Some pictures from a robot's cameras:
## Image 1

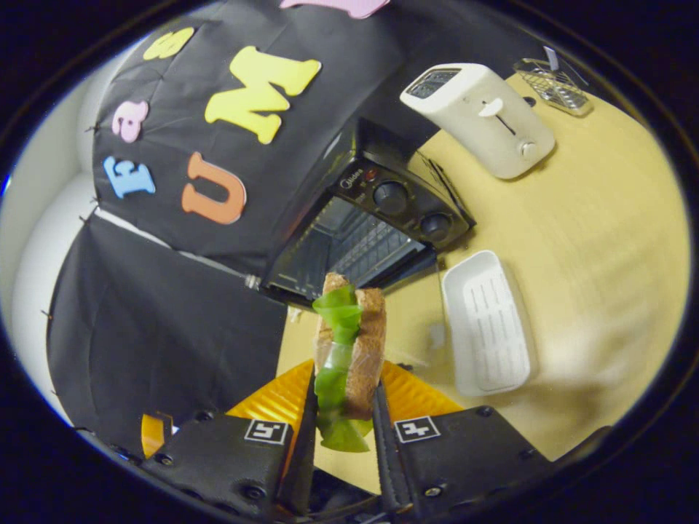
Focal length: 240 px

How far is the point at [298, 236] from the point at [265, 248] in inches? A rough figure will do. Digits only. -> 30
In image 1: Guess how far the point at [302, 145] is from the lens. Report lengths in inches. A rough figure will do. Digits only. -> 24
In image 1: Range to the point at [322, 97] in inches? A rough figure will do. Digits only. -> 18
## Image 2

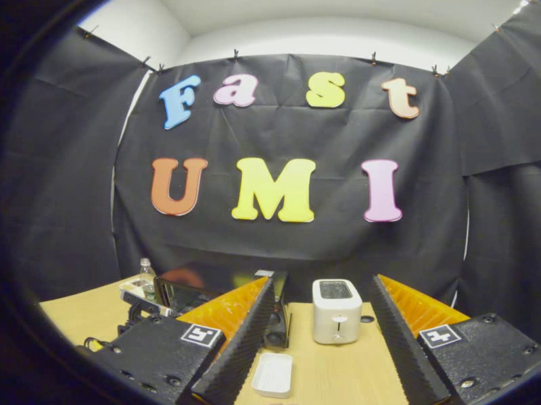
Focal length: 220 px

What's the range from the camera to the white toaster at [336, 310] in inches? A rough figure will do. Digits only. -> 18
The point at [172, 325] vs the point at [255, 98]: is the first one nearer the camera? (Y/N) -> Y
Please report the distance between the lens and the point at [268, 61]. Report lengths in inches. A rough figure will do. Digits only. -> 39
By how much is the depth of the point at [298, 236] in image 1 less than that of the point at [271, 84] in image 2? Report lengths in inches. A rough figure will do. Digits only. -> 28
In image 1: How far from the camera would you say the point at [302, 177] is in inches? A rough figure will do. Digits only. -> 27
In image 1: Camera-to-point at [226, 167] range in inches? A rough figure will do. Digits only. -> 26
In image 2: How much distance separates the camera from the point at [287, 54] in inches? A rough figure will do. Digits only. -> 38
